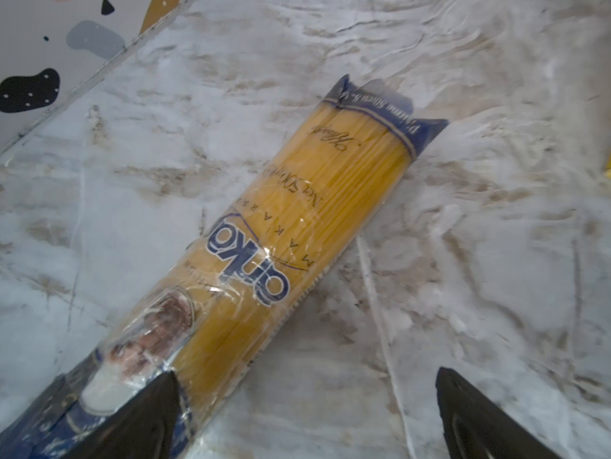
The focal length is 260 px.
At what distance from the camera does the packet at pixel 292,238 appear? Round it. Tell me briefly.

Maybe 5 in.

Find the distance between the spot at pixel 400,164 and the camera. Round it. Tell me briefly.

I'd estimate 6 in.

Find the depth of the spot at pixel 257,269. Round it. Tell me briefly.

About 5 in from the camera.

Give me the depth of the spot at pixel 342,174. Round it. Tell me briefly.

6 in.

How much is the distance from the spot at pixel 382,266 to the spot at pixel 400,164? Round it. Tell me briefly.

roughly 2 in

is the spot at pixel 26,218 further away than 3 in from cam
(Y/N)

Y

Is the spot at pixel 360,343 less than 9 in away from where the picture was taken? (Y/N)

Y

